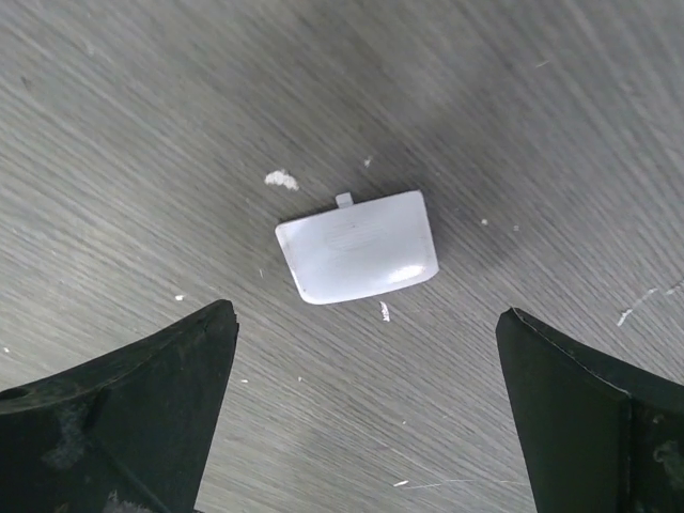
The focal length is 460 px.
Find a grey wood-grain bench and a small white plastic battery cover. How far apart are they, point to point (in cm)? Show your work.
Grey wood-grain bench: pixel (613, 128), depth ≈ 13.8 cm
Small white plastic battery cover: pixel (357, 248), depth ≈ 15.4 cm
Offset across the image ≈ 8.6 cm
Depth offset = 15.4 - 13.8 = 1.6 cm
Distance = sqrt(offset across the image^2 + depth offset^2) = sqrt(8.6^2 + 1.6^2) = 8.7 cm
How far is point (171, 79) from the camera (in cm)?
12.5
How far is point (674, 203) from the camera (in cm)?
15.4
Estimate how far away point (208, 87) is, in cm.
12.7
